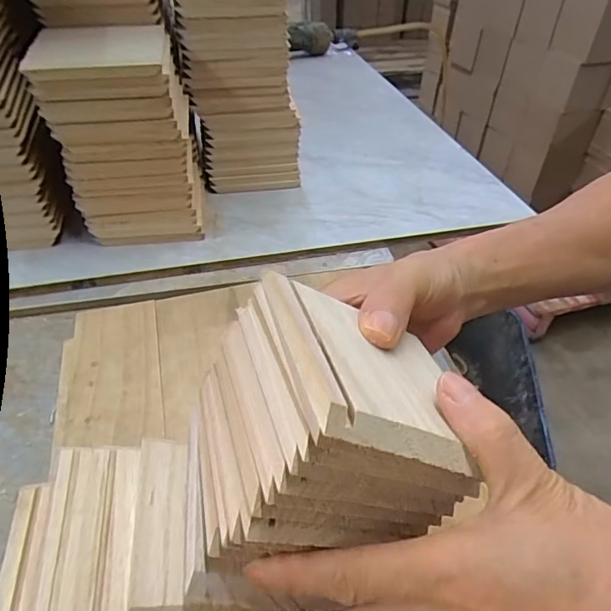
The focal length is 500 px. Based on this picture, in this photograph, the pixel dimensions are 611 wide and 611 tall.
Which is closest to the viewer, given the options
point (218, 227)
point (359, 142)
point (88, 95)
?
point (88, 95)

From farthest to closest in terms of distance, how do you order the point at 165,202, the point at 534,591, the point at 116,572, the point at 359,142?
the point at 359,142 → the point at 165,202 → the point at 116,572 → the point at 534,591

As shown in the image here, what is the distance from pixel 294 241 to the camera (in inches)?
18.90

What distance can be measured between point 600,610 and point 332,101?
749 millimetres

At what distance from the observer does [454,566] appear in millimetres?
171

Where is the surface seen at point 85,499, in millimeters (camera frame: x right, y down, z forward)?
(-110, 97, 252)

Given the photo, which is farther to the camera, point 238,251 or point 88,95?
point 238,251

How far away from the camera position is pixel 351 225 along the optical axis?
50.2cm

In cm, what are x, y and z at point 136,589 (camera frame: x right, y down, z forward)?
(-7.2, 12.2, 21.5)

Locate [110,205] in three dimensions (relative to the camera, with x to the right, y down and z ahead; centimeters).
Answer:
(-17.1, -8.8, 44.1)

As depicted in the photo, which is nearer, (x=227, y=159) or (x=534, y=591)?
(x=534, y=591)

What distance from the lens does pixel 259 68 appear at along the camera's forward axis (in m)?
0.475

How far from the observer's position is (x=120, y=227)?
1.494ft

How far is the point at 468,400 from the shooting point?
0.640ft

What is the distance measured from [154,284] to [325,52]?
28.08 inches

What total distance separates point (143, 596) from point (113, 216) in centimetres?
32.6

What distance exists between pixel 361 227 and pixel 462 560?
36.8cm

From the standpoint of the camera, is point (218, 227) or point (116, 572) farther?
point (218, 227)

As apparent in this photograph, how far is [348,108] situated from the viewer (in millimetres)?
762

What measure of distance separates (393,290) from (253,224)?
0.937ft

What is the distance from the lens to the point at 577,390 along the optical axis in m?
1.289

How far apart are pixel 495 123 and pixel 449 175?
92.0cm

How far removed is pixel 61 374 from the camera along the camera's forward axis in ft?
1.199
